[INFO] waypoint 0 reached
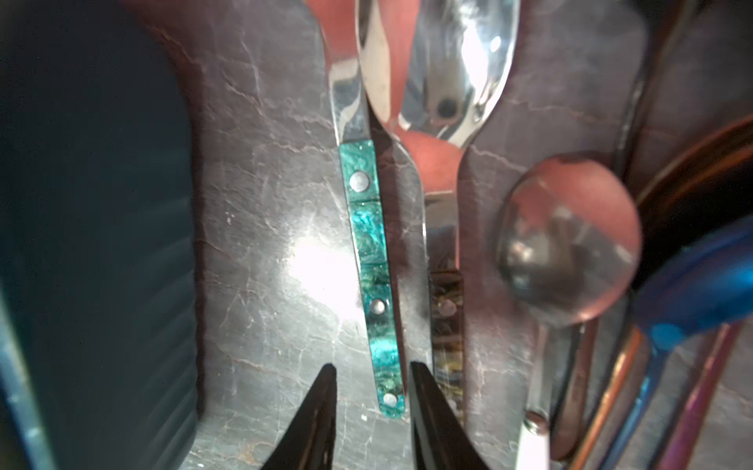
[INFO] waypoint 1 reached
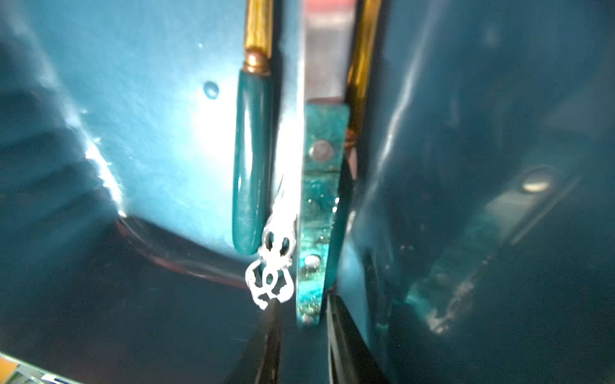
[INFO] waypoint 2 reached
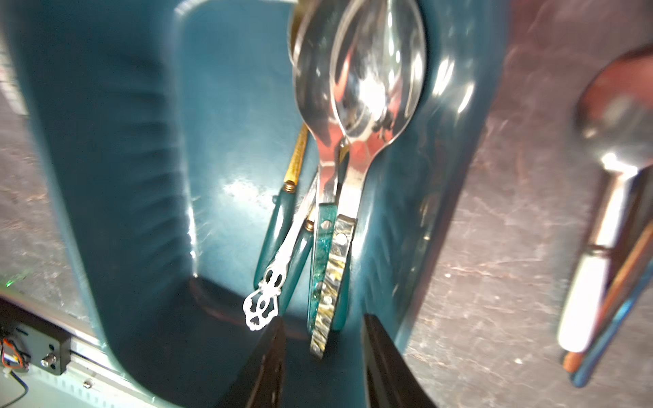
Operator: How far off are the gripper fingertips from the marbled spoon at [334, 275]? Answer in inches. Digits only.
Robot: 2.1
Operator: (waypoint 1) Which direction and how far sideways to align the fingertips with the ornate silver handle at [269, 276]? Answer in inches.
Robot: 0.7 to the left
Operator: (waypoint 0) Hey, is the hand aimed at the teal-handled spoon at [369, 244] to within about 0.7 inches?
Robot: No
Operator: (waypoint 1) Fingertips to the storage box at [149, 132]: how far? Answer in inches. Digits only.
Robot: 3.8
